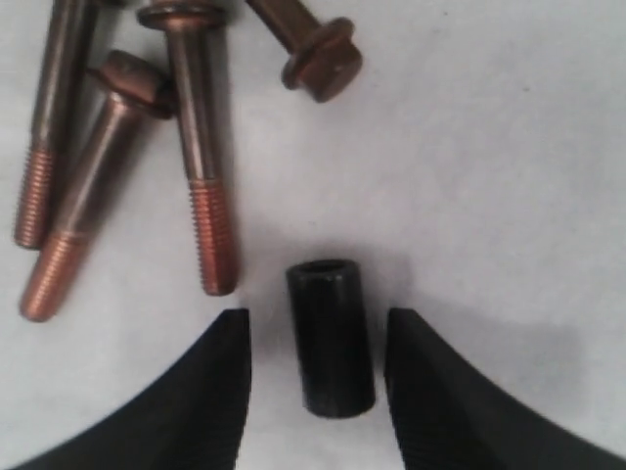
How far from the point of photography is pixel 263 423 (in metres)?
0.121

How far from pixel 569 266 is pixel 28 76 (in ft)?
0.432

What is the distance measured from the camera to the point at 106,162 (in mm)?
109

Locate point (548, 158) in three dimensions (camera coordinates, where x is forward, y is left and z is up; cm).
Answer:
(10.6, -5.1, 1.2)

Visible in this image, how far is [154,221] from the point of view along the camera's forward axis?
0.116 m

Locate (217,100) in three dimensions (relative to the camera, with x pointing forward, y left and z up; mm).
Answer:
(111, 22, 26)

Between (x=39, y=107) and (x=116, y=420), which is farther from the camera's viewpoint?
(x=39, y=107)

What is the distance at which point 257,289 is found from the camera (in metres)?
0.116

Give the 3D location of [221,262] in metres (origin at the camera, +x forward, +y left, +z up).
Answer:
(0.111, 0.021, -0.011)

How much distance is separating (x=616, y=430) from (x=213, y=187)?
0.354 ft

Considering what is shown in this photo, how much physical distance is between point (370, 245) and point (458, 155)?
0.028 meters

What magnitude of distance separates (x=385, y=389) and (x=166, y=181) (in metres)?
0.072

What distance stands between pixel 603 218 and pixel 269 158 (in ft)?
0.247

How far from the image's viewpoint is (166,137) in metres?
0.113

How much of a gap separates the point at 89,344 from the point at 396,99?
0.314ft

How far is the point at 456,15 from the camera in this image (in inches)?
4.09

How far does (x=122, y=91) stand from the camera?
0.102 meters

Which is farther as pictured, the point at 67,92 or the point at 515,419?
the point at 67,92

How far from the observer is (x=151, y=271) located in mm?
118

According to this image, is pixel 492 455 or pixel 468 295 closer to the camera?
pixel 492 455

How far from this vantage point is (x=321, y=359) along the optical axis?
0.348ft
